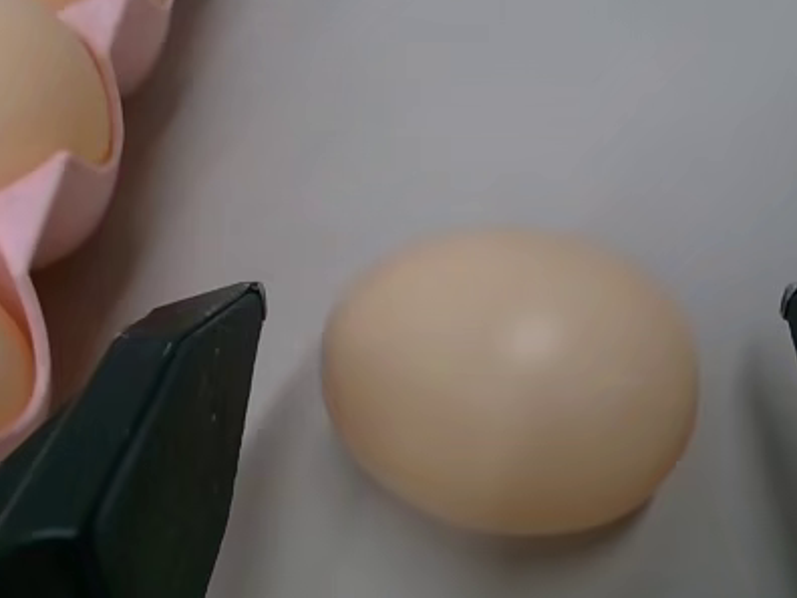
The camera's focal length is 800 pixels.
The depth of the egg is eight centimetres.
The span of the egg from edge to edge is four centimetres.
